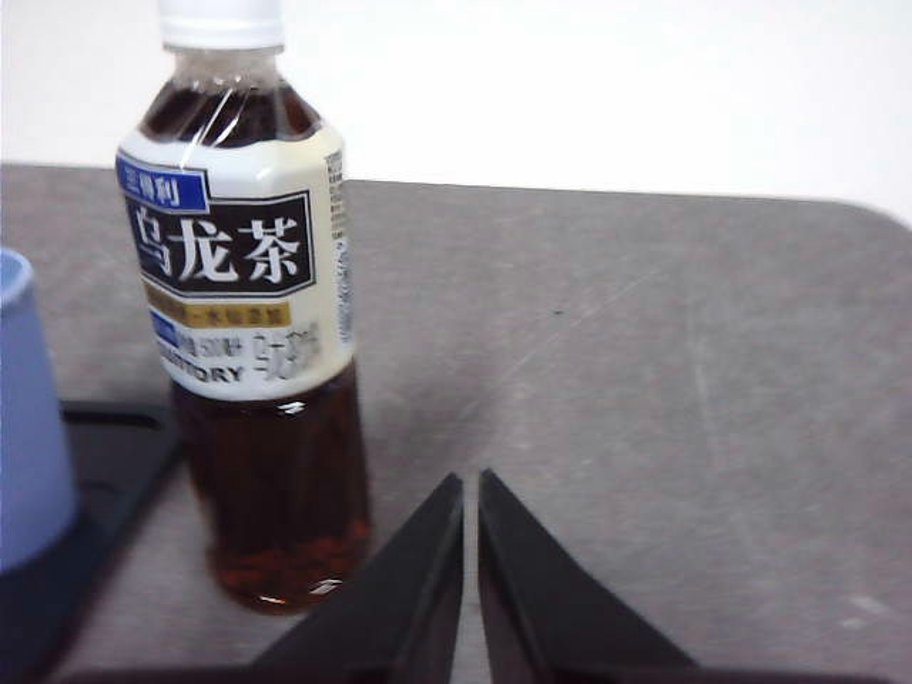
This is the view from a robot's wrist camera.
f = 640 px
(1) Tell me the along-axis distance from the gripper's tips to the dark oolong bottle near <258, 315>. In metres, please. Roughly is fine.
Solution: About 0.08 metres
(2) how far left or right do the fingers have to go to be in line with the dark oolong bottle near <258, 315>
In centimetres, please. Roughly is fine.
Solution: Left by 7 centimetres
